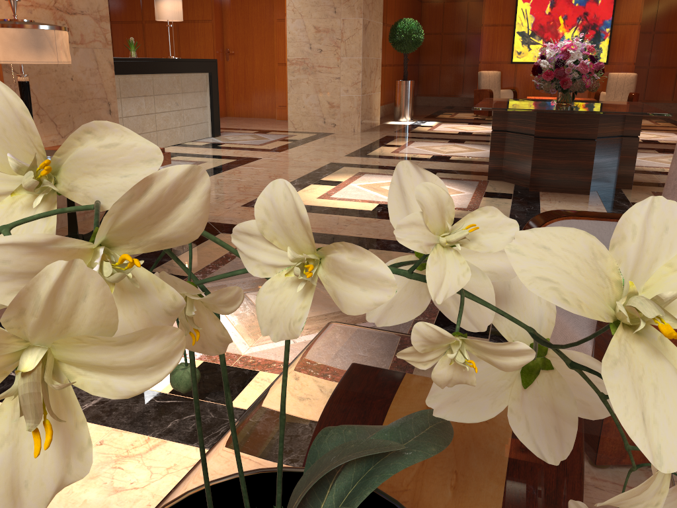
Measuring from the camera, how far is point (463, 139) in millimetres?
8938

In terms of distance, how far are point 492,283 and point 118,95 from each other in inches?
277

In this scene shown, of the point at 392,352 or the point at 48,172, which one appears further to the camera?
the point at 392,352

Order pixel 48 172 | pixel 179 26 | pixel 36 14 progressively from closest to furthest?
pixel 48 172 → pixel 36 14 → pixel 179 26

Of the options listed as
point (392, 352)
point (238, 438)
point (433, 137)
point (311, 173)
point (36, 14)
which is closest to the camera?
point (238, 438)

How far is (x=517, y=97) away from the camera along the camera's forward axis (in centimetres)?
1327

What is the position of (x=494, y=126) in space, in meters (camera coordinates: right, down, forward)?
(1.52, -1.02, 5.71)

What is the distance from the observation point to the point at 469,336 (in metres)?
2.50

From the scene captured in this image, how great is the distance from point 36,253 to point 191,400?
188 centimetres

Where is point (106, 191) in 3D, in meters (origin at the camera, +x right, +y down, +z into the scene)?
(-0.14, -0.02, 0.36)

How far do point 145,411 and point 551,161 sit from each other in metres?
4.36

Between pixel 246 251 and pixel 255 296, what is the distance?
261cm

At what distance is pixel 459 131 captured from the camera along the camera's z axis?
9.97 m

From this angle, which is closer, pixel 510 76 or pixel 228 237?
pixel 228 237

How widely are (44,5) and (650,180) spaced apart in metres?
5.57

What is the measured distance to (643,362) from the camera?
0.94 ft

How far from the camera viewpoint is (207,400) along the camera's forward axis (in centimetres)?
201

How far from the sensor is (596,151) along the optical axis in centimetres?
528

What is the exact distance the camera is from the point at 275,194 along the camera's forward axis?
12.3 inches

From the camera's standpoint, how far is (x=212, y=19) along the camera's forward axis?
1145 cm

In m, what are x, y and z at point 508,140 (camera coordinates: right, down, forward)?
(1.64, -0.87, 5.68)

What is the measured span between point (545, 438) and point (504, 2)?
1384 cm
